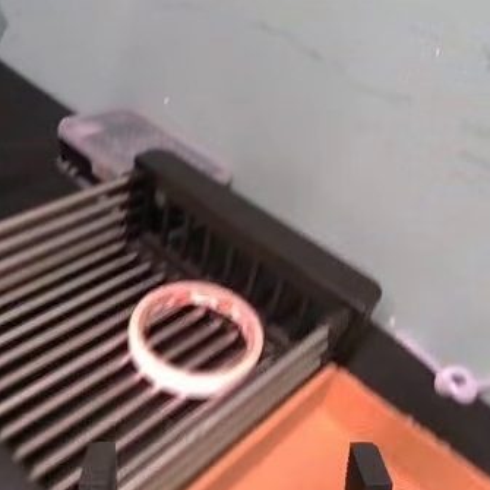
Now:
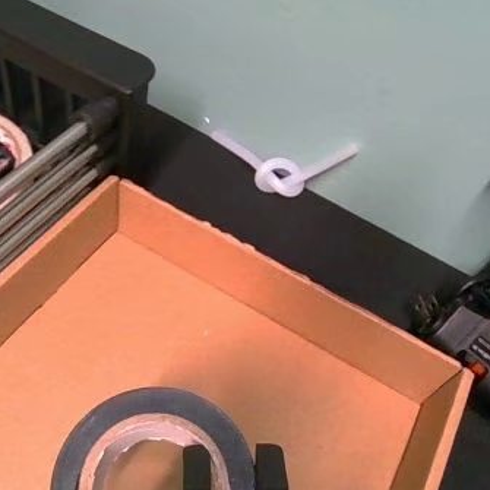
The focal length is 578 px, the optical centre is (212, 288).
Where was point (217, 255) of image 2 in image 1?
[411, 448]
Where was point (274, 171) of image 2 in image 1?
[453, 378]
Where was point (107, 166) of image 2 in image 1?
[327, 357]
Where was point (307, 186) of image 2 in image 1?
[480, 397]
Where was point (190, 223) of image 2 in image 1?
[394, 417]
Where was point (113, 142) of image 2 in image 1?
[340, 342]
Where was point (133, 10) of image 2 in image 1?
[349, 231]
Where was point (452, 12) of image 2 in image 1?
out of view
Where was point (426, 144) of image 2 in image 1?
out of view
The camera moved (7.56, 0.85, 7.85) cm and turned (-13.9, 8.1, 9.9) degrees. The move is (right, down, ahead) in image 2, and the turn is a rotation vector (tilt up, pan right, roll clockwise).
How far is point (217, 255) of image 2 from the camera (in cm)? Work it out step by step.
Same point in image 1: (411, 448)
Lens distortion: small
Corrected for the turn = (411, 448) rotated by (13.9, -8.1, -9.9) degrees = (330, 274)
Shift in x = 330 - 217 = 113 px
Pixels from centre = 330 - 212 = 118 px
Depth = (focal length * move right - pixels from centre * move ahead) / shift = (578 * 7.56 - 118 * 7.85) / 113 = (4369.68 - 926.3) / 113 = 3443.38 / 113 = 30.5 cm
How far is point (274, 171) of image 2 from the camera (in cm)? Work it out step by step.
Same point in image 1: (453, 378)
Lens distortion: small
Corrected for the turn = (453, 378) rotated by (13.9, -8.1, -9.9) degrees = (361, 203)
Shift in x = 361 - 274 = 87 px
Pixels from centre = 361 - 212 = 149 px
Depth = (focal length * move right - pixels from centre * move ahead) / shift = (578 * 7.56 - 149 * 7.85) / 87 = (4369.68 - 1169.65) / 87 = 3200.03 / 87 = 36.8 cm
